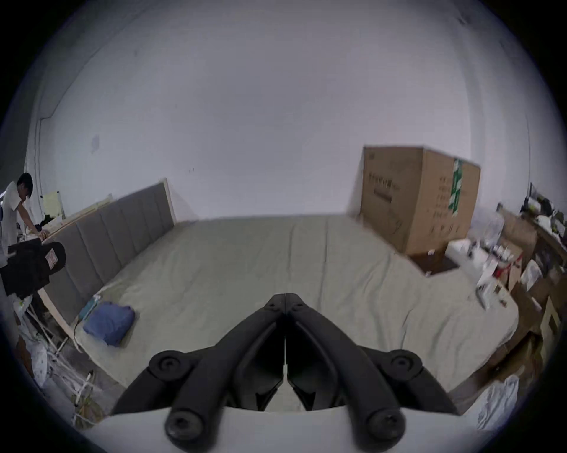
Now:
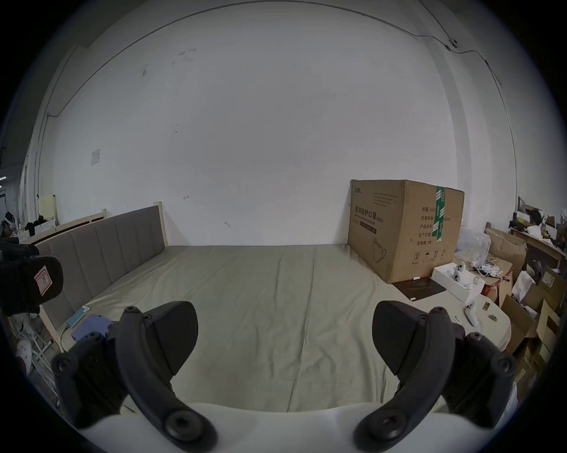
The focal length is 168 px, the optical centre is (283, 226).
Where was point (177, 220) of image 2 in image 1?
[184, 196]
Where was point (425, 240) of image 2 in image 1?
[441, 213]
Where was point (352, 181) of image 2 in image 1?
[365, 147]
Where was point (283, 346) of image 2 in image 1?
hidden
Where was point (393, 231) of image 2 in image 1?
[409, 200]
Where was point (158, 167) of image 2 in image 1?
[160, 144]
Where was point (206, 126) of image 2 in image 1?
[207, 96]
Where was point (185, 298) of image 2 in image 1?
[196, 275]
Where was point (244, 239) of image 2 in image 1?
[254, 209]
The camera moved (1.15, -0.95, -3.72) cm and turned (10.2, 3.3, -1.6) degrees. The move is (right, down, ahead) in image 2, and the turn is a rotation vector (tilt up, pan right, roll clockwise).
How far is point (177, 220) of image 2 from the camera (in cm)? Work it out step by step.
Same point in image 1: (184, 196)
Lens distortion: too large to triangulate
Depth ≈ 121.0 cm
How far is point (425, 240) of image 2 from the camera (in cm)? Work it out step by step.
Same point in image 1: (441, 213)
Lens distortion: too large to triangulate
Depth ≈ 64.0 cm
